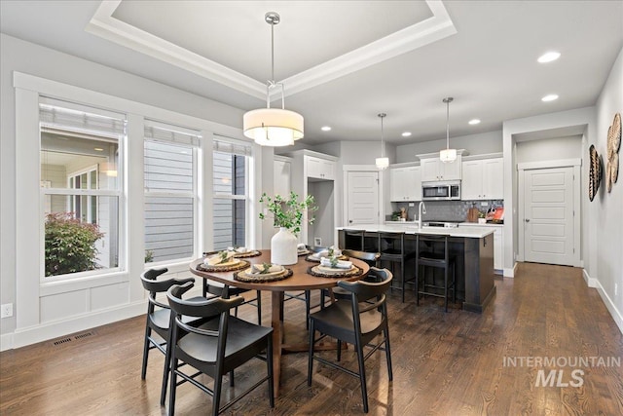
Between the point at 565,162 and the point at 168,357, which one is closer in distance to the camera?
the point at 168,357

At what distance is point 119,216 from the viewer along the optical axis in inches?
133

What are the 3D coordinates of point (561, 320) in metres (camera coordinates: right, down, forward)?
(2.73, 1.22, 3.24)

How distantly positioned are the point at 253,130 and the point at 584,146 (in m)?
5.94

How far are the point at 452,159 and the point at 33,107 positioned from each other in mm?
5116

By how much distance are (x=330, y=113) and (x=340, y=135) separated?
1.55 meters

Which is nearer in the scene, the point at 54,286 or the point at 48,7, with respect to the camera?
the point at 48,7

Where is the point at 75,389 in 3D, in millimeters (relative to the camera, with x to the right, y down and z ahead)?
(-1640, 1258, 2061)

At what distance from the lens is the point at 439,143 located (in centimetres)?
683

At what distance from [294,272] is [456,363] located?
4.94 feet

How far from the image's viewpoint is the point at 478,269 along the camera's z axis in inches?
139

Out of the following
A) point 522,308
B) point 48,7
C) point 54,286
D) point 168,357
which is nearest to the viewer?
point 168,357

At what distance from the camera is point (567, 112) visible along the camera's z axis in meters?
4.71

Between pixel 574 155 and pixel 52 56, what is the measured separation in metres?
8.22

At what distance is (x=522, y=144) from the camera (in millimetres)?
6320

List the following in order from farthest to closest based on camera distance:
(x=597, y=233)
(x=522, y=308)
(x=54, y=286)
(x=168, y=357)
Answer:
(x=597, y=233)
(x=522, y=308)
(x=54, y=286)
(x=168, y=357)

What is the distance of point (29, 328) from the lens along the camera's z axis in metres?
2.72

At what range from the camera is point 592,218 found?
4.56 meters

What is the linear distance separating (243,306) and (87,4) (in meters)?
3.26

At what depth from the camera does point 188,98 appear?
393 cm

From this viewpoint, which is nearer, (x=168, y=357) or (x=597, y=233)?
(x=168, y=357)

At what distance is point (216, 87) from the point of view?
375 centimetres

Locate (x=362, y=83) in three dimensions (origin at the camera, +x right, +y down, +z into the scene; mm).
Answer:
(627, -1528, 3637)
